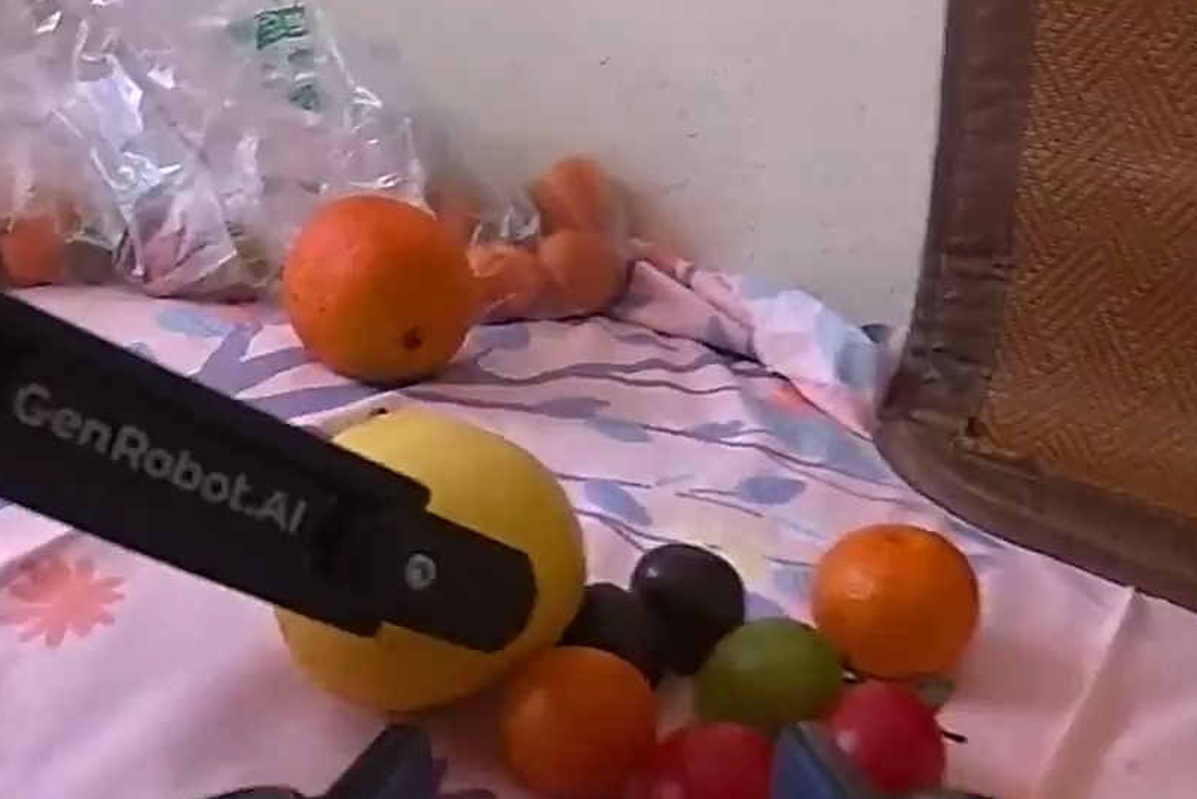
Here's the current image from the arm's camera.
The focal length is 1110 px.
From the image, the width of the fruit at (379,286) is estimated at 7 cm.
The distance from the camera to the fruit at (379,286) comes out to 36 cm.
